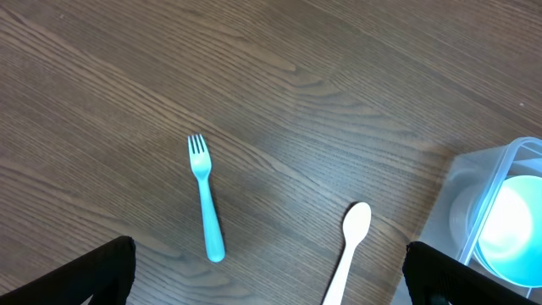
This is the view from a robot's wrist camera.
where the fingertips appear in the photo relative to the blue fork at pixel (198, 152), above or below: Below
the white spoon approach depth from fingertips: 20.3 cm
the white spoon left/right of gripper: Right
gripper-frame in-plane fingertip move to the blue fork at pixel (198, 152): Left: 9.2 cm, down: 7.8 cm
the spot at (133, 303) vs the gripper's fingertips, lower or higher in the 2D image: Lower
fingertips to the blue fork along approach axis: 23.9 cm
